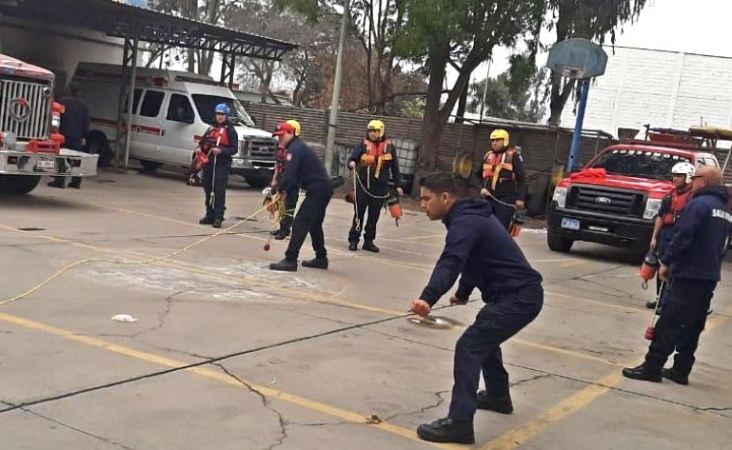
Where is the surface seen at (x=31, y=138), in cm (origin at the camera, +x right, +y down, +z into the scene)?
(-482, -124, 1339)

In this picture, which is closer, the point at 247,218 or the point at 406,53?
the point at 247,218

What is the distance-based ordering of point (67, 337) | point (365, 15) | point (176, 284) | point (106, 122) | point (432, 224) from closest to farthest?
point (67, 337), point (176, 284), point (432, 224), point (106, 122), point (365, 15)

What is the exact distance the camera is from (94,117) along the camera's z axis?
22.1 meters

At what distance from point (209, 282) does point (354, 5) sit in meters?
17.6

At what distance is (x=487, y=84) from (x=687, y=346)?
31.3 meters

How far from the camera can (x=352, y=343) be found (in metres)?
7.42

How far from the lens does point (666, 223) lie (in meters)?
10.2

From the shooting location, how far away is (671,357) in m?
8.41

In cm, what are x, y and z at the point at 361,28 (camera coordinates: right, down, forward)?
(-13, -556, 2662)

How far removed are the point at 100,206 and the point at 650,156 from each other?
8851 mm

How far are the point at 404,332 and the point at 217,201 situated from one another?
20.8 feet

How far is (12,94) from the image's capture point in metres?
13.0

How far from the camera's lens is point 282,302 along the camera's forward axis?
8.77 metres

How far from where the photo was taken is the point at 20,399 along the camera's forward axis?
17.0 feet

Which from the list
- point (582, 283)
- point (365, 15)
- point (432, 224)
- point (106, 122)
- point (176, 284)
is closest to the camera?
point (176, 284)

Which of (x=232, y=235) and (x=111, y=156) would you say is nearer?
(x=232, y=235)

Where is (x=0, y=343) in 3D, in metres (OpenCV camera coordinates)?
(-2.43, 0.79, 6.21)

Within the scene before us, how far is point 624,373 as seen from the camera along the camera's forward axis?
24.3 feet

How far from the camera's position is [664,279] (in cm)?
745

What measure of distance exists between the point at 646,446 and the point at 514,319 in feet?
3.74

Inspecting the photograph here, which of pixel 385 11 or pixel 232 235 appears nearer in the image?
pixel 232 235

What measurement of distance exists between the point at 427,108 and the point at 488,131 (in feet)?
6.22
